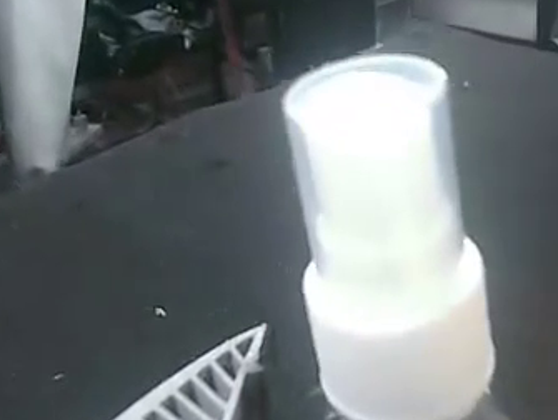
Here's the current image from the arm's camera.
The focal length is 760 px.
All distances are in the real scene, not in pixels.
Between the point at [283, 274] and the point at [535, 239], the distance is ten centimetres.
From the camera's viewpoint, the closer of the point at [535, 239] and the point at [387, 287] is the point at [387, 287].
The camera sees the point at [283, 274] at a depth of thirty-one centimetres.
